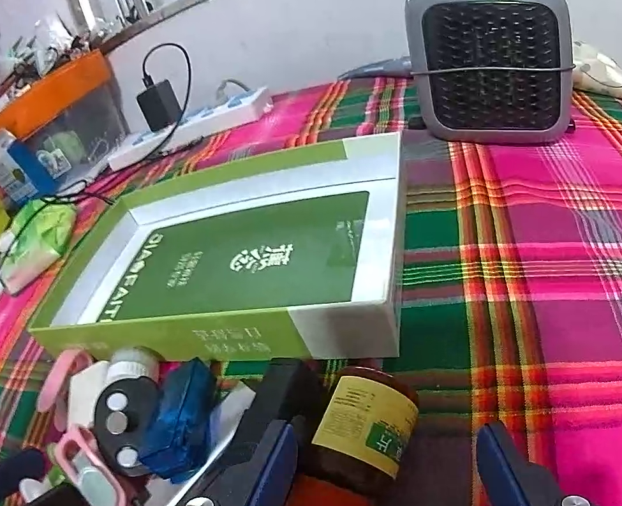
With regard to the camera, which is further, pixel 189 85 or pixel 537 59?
pixel 189 85

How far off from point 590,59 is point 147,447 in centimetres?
51.2

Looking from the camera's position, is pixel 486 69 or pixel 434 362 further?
pixel 486 69

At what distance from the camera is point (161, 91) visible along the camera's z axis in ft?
1.607

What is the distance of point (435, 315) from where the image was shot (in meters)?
0.165

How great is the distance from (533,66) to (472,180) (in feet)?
0.320

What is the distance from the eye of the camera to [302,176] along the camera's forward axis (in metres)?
0.273

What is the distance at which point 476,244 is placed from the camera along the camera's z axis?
192 millimetres

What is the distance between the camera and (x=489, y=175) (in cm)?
23.8

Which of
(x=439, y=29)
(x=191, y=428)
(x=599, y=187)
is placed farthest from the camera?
(x=439, y=29)

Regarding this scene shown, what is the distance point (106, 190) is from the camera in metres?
0.478

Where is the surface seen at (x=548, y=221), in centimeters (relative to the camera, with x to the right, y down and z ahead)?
(13.0, -2.3, 18.9)

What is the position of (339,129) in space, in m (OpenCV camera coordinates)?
(0.021, -0.110, 0.337)

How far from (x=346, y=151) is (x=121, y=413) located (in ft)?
0.659

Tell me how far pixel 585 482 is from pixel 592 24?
695 millimetres

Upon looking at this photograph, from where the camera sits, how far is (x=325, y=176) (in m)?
0.268

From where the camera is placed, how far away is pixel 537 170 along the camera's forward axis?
231 mm

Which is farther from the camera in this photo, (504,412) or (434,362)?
(434,362)

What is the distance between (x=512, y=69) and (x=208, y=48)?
1.930ft

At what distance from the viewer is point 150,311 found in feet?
0.759

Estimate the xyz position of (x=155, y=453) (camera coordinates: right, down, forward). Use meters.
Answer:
(-0.062, 0.070, 0.125)

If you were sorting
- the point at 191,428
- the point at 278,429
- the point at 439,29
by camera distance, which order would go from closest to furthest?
the point at 278,429 → the point at 191,428 → the point at 439,29

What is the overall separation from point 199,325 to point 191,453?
5.4 cm
